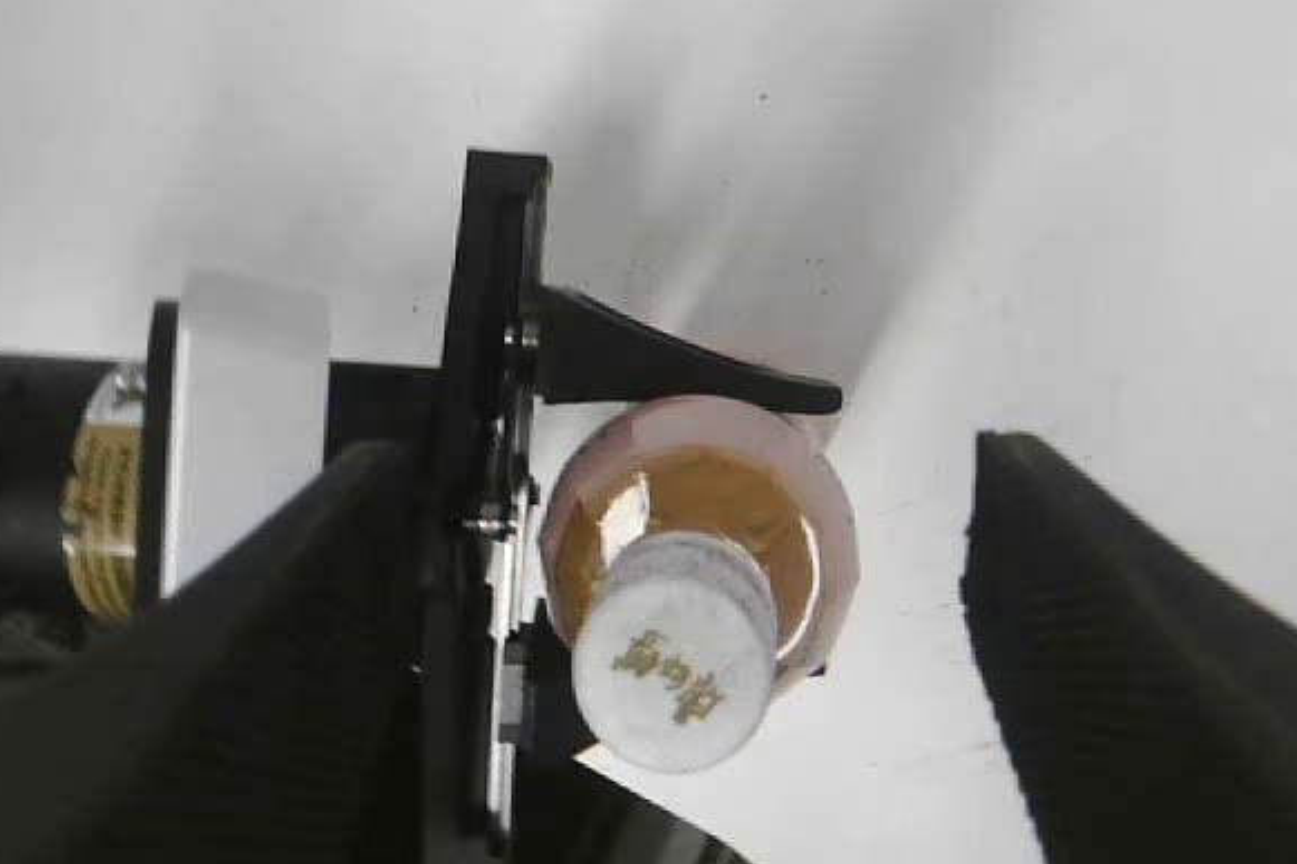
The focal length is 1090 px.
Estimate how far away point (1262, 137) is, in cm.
35.8
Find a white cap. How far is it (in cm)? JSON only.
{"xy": [677, 644], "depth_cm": 15.5}
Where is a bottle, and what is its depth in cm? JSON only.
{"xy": [755, 592], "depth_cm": 16.2}
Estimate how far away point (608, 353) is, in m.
0.239
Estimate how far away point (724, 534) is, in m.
0.197
